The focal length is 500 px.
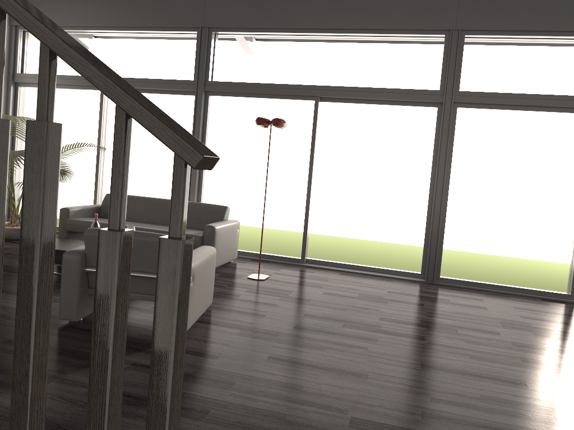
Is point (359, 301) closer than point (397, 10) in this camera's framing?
Yes

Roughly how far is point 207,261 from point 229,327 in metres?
0.54

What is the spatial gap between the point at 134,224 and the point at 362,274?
2906 mm

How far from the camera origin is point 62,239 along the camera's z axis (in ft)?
18.2

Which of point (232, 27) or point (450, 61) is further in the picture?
point (232, 27)

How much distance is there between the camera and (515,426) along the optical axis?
262 centimetres

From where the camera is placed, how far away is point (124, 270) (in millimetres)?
853

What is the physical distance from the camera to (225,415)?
2482 mm

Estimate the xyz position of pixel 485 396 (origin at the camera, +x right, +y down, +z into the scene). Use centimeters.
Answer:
(119, 120, 297)

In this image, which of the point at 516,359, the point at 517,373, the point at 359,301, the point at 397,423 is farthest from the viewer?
the point at 359,301

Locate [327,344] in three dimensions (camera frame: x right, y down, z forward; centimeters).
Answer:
(29, 109, 363)

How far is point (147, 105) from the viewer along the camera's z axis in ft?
2.69

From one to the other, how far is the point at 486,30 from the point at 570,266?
2.96 m

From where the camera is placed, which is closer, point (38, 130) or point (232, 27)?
point (38, 130)

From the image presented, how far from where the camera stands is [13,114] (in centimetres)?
767

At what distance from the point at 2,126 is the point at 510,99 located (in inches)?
232

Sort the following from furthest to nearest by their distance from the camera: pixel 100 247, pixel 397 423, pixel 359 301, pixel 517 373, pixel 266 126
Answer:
pixel 266 126 → pixel 359 301 → pixel 517 373 → pixel 397 423 → pixel 100 247

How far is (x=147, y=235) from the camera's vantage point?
351 centimetres

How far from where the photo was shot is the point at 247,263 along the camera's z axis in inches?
251

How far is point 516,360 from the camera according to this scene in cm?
363

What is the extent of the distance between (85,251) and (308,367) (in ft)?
5.83

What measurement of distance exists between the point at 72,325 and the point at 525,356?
11.0 ft

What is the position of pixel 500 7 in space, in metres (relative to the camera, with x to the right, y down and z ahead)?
(2.48, -2.19, 5.77)
